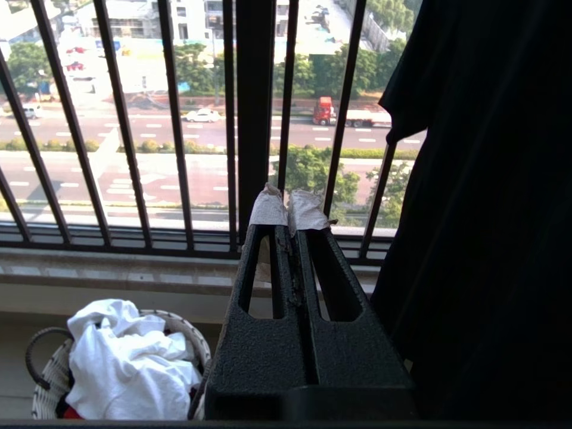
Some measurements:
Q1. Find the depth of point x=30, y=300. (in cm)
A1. It's roughly 121.2 cm from the lens.

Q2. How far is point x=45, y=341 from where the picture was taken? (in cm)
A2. Its depth is about 124.6 cm.

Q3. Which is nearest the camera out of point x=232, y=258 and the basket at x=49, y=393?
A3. That's the basket at x=49, y=393.

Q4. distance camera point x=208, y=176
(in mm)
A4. Point x=208, y=176 sits about 1076 mm away.

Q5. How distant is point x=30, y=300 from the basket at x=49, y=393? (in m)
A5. My estimate is 0.494 m.

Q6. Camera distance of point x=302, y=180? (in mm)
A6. Somewhere near 1074 mm.

